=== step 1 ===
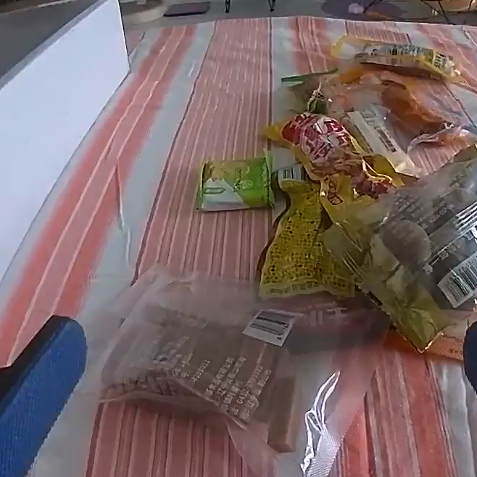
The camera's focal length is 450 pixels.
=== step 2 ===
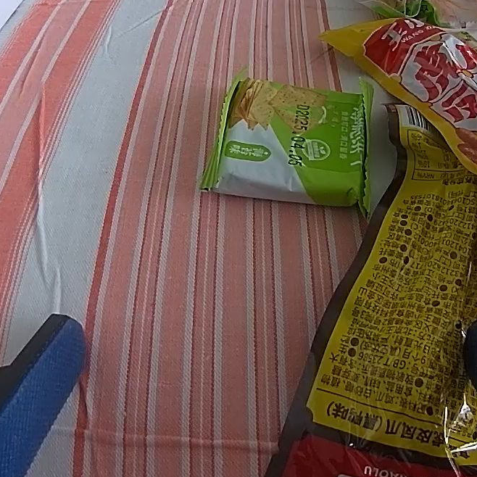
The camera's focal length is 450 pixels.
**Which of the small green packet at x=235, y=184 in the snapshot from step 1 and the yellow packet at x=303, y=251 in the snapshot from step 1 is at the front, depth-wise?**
yellow packet

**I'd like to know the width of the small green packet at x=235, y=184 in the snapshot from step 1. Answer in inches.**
2.1

